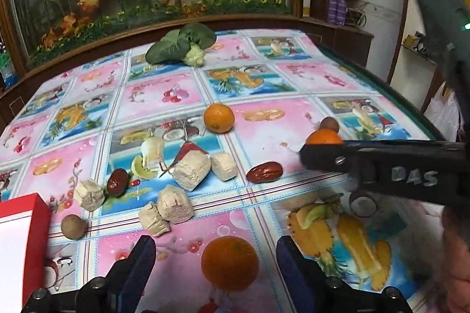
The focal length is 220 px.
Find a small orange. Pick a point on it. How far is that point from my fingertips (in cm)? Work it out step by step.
Where the fingertips would meet: pixel (216, 238), depth ≈ 13.1 cm
Small orange: pixel (217, 117), depth ≈ 21.4 cm
Forward = object depth - fingertip depth = 21.4 - 13.1 = 8.3 cm
Right of the fingertips ≈ 0.1 cm
Down from the fingertips ≈ -9.8 cm
Total distance = √(forward² + right² + down²) = √(8.3² + 0.1² + (-9.8)²) = 12.8 cm
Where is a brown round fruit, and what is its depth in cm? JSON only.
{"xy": [328, 123], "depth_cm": 21.3}
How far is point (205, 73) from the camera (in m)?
0.35
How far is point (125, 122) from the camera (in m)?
0.27
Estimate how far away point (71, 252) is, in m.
0.15
